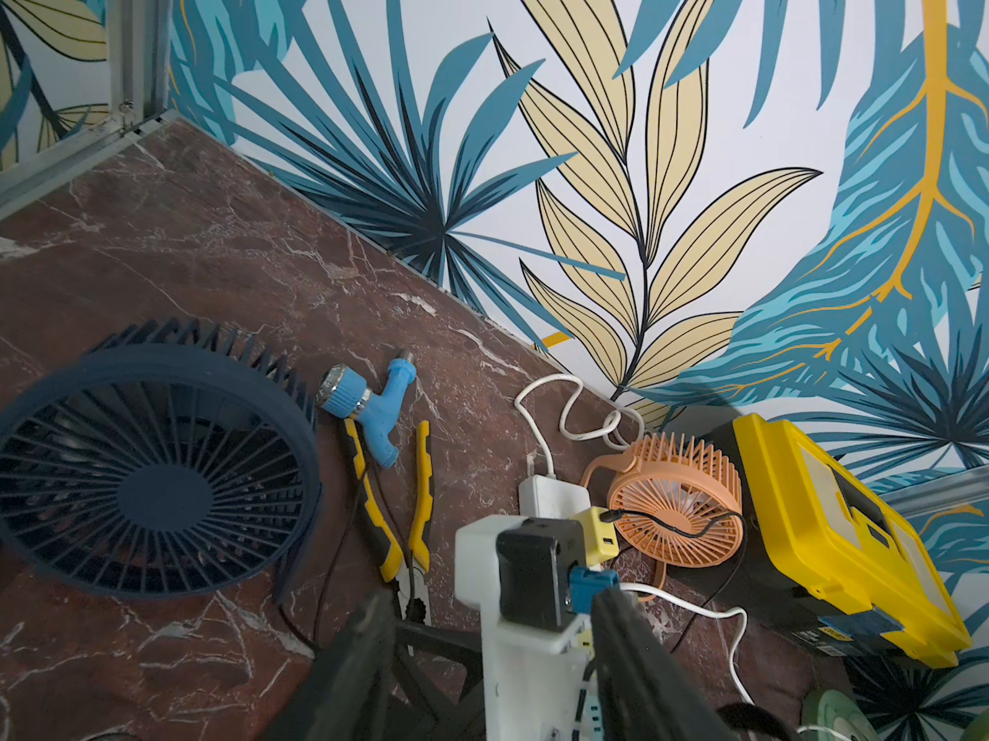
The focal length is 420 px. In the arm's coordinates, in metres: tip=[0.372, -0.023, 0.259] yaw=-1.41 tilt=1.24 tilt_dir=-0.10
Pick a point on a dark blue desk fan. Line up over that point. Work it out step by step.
Dark blue desk fan: at (157, 475)
Spot straight below the gripper: (244, 682)
Offset right in the picture ≈ -0.080 m
Offset up in the picture ≈ 0.064 m
Picture right, in the arm's axes = (cos(yaw), sin(yaw)) = (cos(-1.41), sin(-1.41)) = (0.160, -0.987)
Picture up, in the arm's axes = (-sin(yaw), cos(yaw)) = (0.987, 0.160)
Move = offset right · picture right + offset up · picture up = -0.080 · (0.160, -0.987) + 0.064 · (0.987, 0.160) = (0.050, 0.089) m
Goal = tip + move = (0.372, -0.023) + (0.050, 0.089) = (0.422, 0.066) m
Length of the move = √(0.050² + 0.089²) = 0.102 m
Lined up already (within 0.02 m)? 0.102 ≥ 0.02, so no
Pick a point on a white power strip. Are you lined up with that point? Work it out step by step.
White power strip: at (544, 497)
Spot straight below the gripper: (244, 682)
Offset right in the picture ≈ 0.218 m
Offset up in the picture ≈ 0.148 m
Picture right, in the arm's axes = (cos(yaw), sin(yaw)) = (cos(-1.41), sin(-1.41)) = (0.160, -0.987)
Picture up, in the arm's axes = (-sin(yaw), cos(yaw)) = (0.987, 0.160)
Move = offset right · picture right + offset up · picture up = 0.218 · (0.160, -0.987) + 0.148 · (0.987, 0.160) = (0.181, -0.191) m
Goal = tip + move = (0.372, -0.023) + (0.181, -0.191) = (0.553, -0.214) m
Length of the move = √(0.181² + (-0.191)²) = 0.263 m
Lined up (within 0.02 m)? 0.263 ≥ 0.02, so no
